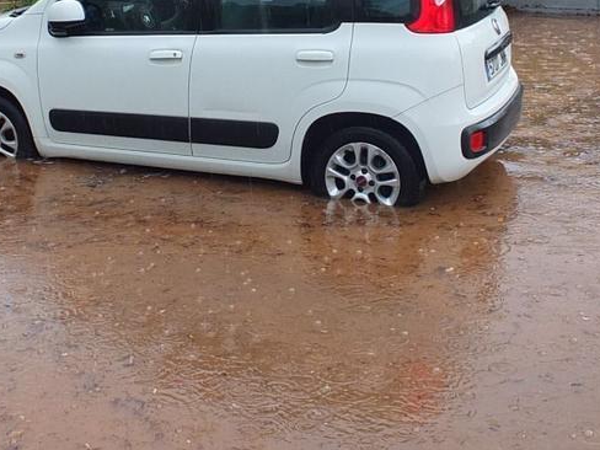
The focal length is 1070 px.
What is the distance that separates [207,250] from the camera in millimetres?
5683

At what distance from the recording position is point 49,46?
260 inches

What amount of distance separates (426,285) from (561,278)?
0.66m

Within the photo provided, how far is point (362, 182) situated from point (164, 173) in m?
1.47

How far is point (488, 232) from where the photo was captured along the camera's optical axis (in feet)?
19.5

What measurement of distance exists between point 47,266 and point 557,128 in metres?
4.37

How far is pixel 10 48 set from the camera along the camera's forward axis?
22.1 ft

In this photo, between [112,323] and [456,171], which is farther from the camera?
[456,171]

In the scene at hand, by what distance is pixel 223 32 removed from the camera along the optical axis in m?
6.17

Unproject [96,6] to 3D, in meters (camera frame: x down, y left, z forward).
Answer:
(-1.36, 1.27, 6.52)

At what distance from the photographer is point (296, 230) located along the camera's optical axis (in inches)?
235

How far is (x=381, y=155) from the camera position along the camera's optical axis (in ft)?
20.0

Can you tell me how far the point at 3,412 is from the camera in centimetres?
402

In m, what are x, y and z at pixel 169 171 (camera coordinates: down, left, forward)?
(-0.35, 0.87, 7.02)

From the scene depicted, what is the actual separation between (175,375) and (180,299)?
0.77m

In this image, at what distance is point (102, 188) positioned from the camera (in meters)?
6.68

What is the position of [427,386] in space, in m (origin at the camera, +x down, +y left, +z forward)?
(0.62, -0.49, 4.28)

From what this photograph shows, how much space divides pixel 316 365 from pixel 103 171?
10.1 feet

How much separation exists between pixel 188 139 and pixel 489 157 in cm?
205

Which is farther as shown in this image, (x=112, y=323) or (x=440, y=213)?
(x=440, y=213)
